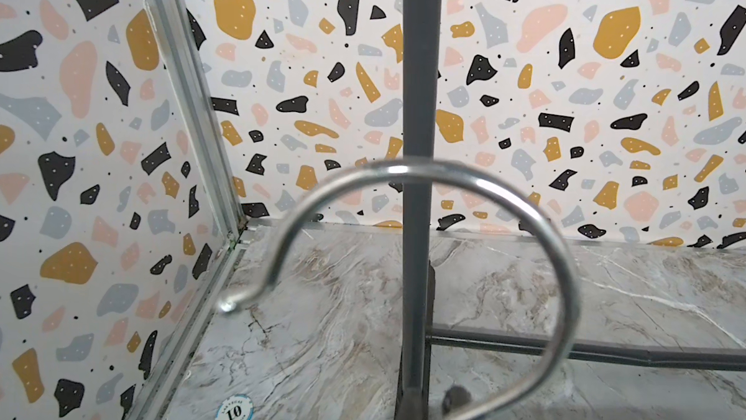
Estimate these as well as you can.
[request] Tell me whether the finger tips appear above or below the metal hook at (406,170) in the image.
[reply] below
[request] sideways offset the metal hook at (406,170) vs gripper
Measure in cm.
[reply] left by 0.4
